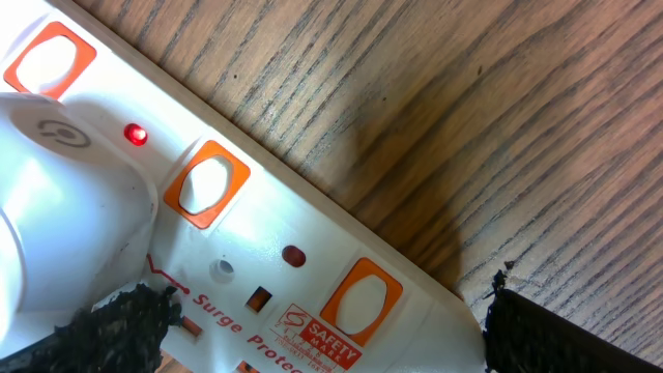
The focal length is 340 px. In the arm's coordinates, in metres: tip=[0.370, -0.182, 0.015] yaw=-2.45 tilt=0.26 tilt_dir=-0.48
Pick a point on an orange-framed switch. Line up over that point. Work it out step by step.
Orange-framed switch: at (365, 274)
Going straight down, the gripper lands at: (328, 308)
Gap right in the image ≈ 0.010 m
Gap up in the image ≈ 0.009 m
Image right, in the arm's axes = (cos(yaw), sin(yaw)) = (cos(-2.45), sin(-2.45)) = (-0.770, -0.638)
Image up, in the arm's axes = (-sin(yaw), cos(yaw)) = (0.638, -0.770)
Move = gap right × image right + gap up × image up = 0.010 × (-0.770, -0.638) + 0.009 × (0.638, -0.770) = (-0.002, -0.013) m
Goal = tip + move = (0.370, -0.182) + (-0.002, -0.013) = (0.368, -0.195) m
Distance to move = √((-0.002)² + (-0.013)²) = 0.013 m
Lined up to begin with (within 0.02 m)? 0.013 < 0.02, so yes
